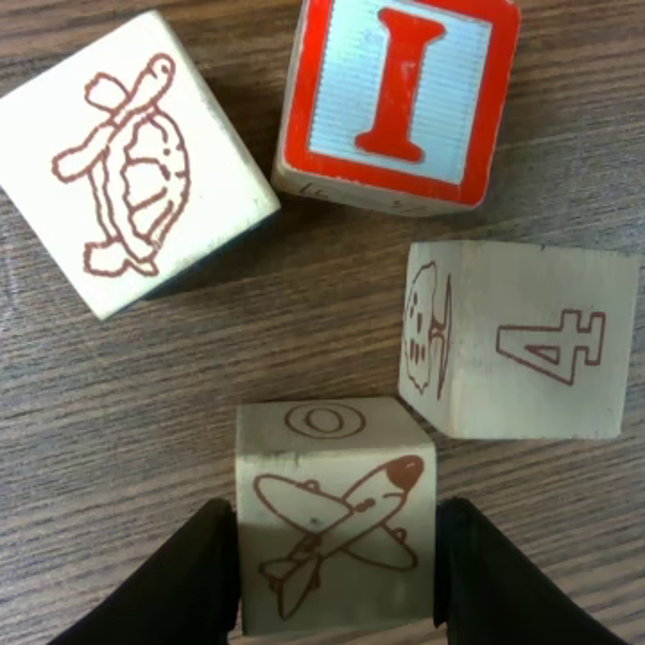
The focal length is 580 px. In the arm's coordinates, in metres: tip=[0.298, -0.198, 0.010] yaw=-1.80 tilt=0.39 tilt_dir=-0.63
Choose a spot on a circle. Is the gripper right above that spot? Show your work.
Circle: at (319, 420)
Spot straight below the gripper: (338, 529)
Offset right in the picture ≈ -0.002 m
Offset up in the picture ≈ 0.016 m
Picture right, in the arm's axes = (cos(yaw), sin(yaw)) = (cos(-1.80), sin(-1.80)) = (-0.227, -0.974)
Picture up, in the arm's axes = (-sin(yaw), cos(yaw)) = (0.974, -0.227)
Move = offset right × picture right + offset up × picture up = -0.002 × (-0.227, -0.974) + 0.016 × (0.974, -0.227) = (0.016, -0.002) m
New position = tip + move = (0.298, -0.198) + (0.016, -0.002) = (0.314, -0.200) m
Distance to move = √(0.016² + (-0.002)²) = 0.016 m
Lined up (within 0.02 m)? 0.016 < 0.02, so yes
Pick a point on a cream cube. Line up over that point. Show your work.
Cream cube: at (518, 307)
Spot straight below the gripper: (338, 529)
Offset right in the picture ≈ 0.026 m
Offset up in the picture ≈ 0.037 m
Picture right, in the arm's axes = (cos(yaw), sin(yaw)) = (cos(-1.80), sin(-1.80)) = (-0.227, -0.974)
Picture up, in the arm's axes = (-sin(yaw), cos(yaw)) = (0.974, -0.227)
Move = offset right × picture right + offset up × picture up = 0.026 × (-0.227, -0.974) + 0.037 × (0.974, -0.227) = (0.030, -0.034) m
New position = tip + move = (0.298, -0.198) + (0.030, -0.034) = (0.328, -0.232) m
Distance to move = √(0.030² + (-0.034)²) = 0.045 m
Lined up before the move (within 0.02 m)? 0.045 ≥ 0.02, so no
